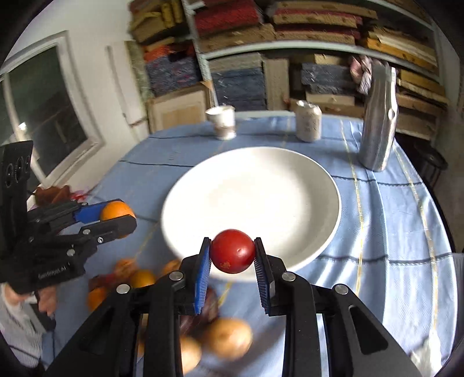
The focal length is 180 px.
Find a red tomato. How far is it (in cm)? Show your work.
Position in the image: (232, 249)
Opposite edges: (216, 235), (247, 267)
Size in pixels = sqrt((247 - 216)^2 + (267 - 235)^2) = 45 px
Real size ≈ 2.8 cm
Distance = focal length * real size / size in pixels = 180 * 2.8 / 45 = 11.2 cm
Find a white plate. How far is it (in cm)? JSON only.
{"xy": [276, 195], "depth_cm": 27.8}
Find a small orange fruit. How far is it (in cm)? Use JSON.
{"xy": [142, 278], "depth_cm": 18.1}
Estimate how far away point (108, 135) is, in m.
1.13
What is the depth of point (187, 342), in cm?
12.7
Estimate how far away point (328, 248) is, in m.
0.20
